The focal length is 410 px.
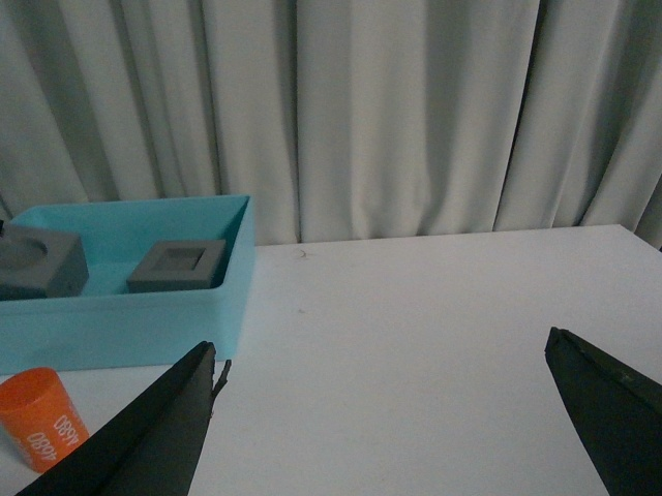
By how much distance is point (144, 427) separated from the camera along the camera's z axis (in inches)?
2.77

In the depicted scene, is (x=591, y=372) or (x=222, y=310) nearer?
(x=591, y=372)

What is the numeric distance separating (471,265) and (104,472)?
59.4 cm

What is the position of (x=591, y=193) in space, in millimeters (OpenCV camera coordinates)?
(430, -98, 677)

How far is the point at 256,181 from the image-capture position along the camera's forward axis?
0.609m

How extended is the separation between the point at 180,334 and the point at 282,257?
0.780 ft

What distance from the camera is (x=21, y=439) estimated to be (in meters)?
0.329

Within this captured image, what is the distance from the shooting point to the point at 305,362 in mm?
454

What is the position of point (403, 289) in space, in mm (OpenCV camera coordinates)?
(98, 50, 561)

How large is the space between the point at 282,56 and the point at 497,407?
48.1 centimetres

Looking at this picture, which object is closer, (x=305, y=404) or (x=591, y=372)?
(x=591, y=372)

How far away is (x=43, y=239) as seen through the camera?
51.0 centimetres

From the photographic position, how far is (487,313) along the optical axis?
1.683ft

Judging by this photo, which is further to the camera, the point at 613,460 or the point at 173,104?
the point at 173,104

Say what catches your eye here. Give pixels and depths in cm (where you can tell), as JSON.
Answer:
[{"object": "orange cylinder", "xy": [41, 419], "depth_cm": 32.2}, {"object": "box", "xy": [136, 311]}]

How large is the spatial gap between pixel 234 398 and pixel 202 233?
11.24 inches

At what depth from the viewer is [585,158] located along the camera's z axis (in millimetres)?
639

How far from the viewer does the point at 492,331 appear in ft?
1.599
